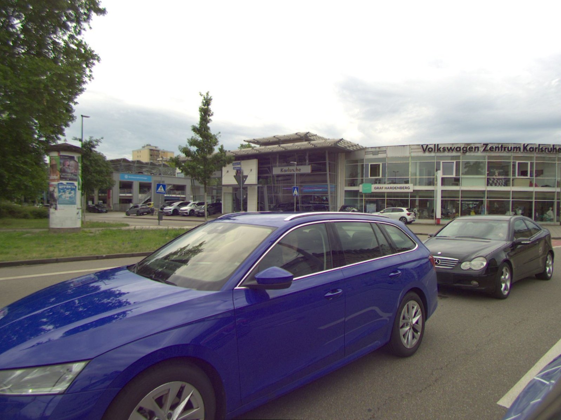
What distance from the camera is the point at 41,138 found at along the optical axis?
24.9 metres

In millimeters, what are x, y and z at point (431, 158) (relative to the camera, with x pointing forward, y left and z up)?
(34392, -14614, 4862)

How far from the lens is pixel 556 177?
34.4m

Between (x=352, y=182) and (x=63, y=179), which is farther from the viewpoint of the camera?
(x=352, y=182)

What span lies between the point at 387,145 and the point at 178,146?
2377 centimetres

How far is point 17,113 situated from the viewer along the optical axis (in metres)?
18.9

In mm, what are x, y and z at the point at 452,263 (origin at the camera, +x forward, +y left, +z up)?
(6195, -2990, -901)

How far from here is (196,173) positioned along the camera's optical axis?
16.5 m

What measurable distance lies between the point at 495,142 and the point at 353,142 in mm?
12592

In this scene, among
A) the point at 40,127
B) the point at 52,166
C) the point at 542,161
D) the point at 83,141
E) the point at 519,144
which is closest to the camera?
the point at 52,166

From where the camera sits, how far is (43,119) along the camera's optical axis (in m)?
19.2

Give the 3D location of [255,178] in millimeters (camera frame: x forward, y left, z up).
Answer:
(39047, 2773, 3450)

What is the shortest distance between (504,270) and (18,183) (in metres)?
25.2

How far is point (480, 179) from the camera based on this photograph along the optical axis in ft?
107

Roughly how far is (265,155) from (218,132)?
86.7ft

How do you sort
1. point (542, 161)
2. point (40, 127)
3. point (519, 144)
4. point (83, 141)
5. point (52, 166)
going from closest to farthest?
point (52, 166) → point (40, 127) → point (83, 141) → point (519, 144) → point (542, 161)

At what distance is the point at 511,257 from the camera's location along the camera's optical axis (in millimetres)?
6344

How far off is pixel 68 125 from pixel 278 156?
78.2ft

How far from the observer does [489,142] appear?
32.2 m

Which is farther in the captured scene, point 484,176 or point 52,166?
point 484,176

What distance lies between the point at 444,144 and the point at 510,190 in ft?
23.9

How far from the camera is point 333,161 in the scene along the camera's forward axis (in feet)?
123

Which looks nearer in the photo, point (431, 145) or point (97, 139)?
point (97, 139)
